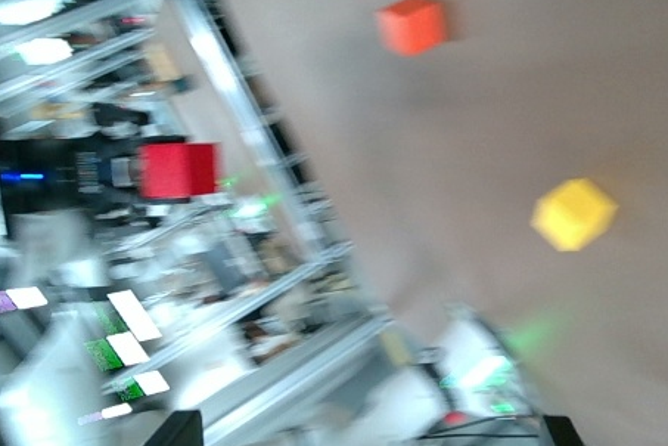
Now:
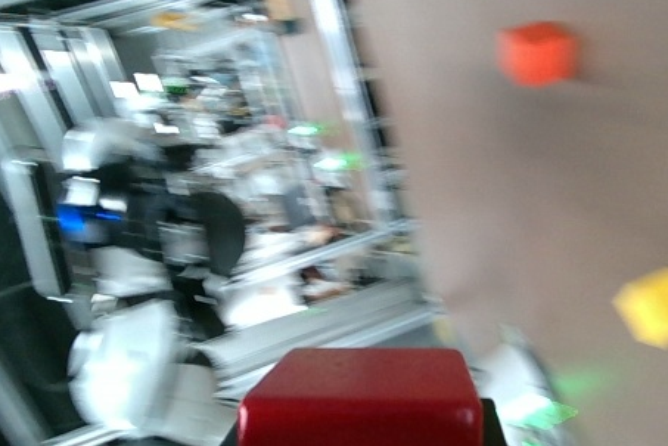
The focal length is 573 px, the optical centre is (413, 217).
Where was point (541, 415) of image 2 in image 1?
[500, 374]
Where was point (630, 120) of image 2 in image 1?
[504, 58]
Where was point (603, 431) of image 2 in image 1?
[559, 366]
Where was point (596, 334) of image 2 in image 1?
[528, 273]
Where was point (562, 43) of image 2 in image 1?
[432, 9]
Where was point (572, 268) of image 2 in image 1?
[493, 218]
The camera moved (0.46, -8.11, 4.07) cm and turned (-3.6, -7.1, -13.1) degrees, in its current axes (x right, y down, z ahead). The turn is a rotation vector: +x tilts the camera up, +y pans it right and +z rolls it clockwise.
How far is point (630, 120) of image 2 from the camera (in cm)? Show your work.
In image 1: (504, 58)
Lens distortion: small
With the camera's turn undone = (504, 58) rotated by (3.6, 7.1, 13.1) degrees = (621, 48)
Disparity in y = 48 - 120 = -72 px
Pixels from centre = 48 - 217 = -169 px
Depth = (focal length · move down - pixels from centre · move ahead) / disparity = (573 · (-8.11) - (-169) · 4.07) / (-72) = (-4647.03 - (-687.83)) / (-72) = -3959.2 / (-72) = 55.0 cm
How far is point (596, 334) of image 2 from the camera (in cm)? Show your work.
In image 1: (528, 273)
Lens distortion: small
With the camera's turn undone = (528, 273) rotated by (3.6, 7.1, 13.1) degrees = (590, 272)
Disparity in y = 272 - 334 = -62 px
Pixels from centre = 272 - 217 = 55 px
Depth = (focal length · move down - pixels from centre · move ahead) / disparity = (573 · (-8.11) - 55 · 4.07) / (-62) = (-4647.03 - 223.85) / (-62) = -4870.88 / (-62) = 78.6 cm
